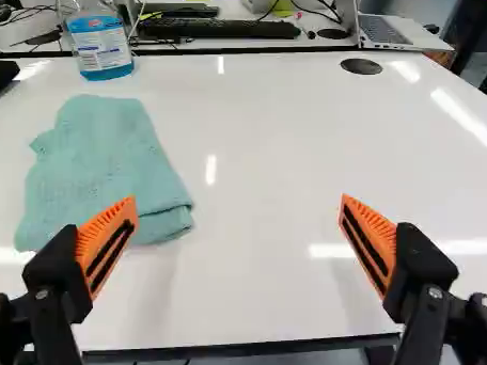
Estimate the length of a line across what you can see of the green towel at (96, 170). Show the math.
Physical span ~ 16.0 cm
Edges: (27, 174), (171, 166)
Apparent span = sqrt((171 - 27)**2 + (174 - 166)**2) = 144 px
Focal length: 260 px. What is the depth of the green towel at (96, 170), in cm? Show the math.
Depth = focal length * physical span / apparent span = 260 * 16.0 / 144 = 28.9 cm
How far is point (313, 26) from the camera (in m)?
0.804
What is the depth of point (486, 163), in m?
0.337
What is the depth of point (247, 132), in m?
0.388
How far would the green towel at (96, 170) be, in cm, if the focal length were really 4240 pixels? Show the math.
Depth = focal length * physical span / apparent span = 4240 * 16.0 / 144 = 471.1 cm
